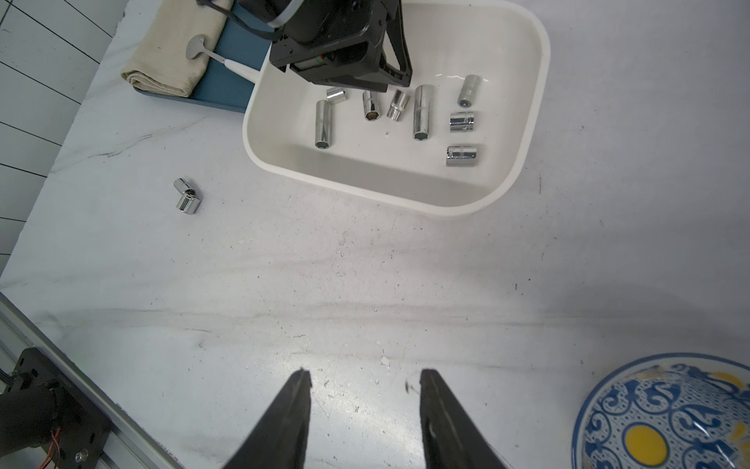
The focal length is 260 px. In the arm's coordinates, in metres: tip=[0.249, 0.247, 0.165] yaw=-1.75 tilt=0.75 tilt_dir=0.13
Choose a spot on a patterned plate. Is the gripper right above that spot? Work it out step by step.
Patterned plate: at (665, 414)
Where the gripper would land: (413, 338)
Error right in the picture ≈ 0.167 m
Error up in the picture ≈ -0.038 m
Picture right, in the arm's axes = (cos(yaw), sin(yaw)) = (cos(-1.75), sin(-1.75)) = (-0.178, -0.984)
Picture up, in the arm's axes = (-sin(yaw), cos(yaw)) = (0.984, -0.178)
Move = error right · picture right + error up · picture up = 0.167 · (-0.178, -0.984) + (-0.038) · (0.984, -0.178) = (-0.067, -0.158) m
Target = tip + move = (0.249, 0.247) + (-0.067, -0.158) = (0.182, 0.089) m
Distance to move = √((-0.067)² + (-0.158)²) = 0.172 m
Lined up (within 0.02 m)? 0.172 ≥ 0.02, so no
